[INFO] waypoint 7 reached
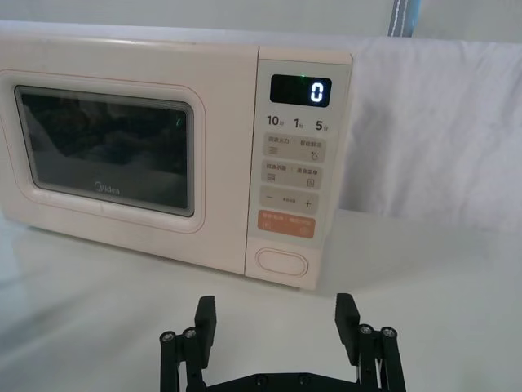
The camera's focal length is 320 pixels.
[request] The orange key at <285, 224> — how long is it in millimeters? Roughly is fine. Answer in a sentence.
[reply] A ruler laid along the orange key at <285, 224> would read about 58 mm.
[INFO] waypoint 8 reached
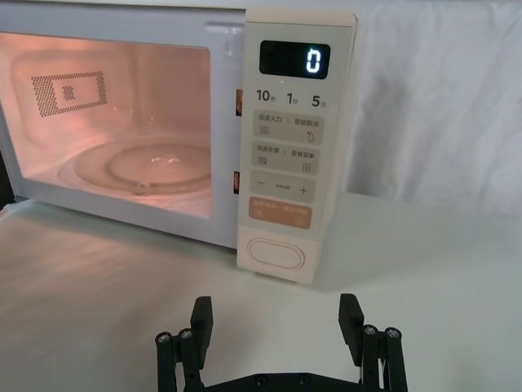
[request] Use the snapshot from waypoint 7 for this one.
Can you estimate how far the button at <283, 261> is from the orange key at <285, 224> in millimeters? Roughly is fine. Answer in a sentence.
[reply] The straight-line distance between the orange key at <285, 224> and the button at <283, 261> is 44 mm.
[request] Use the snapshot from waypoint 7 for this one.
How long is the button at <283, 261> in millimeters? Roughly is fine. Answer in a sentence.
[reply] The maximum extent of the button at <283, 261> is roughly 58 mm.
